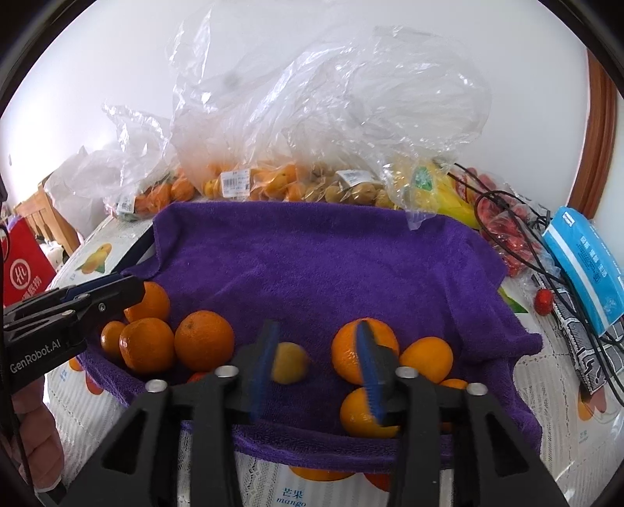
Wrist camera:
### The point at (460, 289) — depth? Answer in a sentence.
The point at (460, 289) appears at a camera distance of 16.8cm.

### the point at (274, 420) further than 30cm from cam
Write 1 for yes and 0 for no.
0

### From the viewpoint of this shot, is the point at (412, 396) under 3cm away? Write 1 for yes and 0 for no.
0

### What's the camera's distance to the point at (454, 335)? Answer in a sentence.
The range from the camera to the point at (454, 335) is 15.2cm.

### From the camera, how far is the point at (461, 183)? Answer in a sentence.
The camera sees the point at (461, 183) at a depth of 26.3cm.

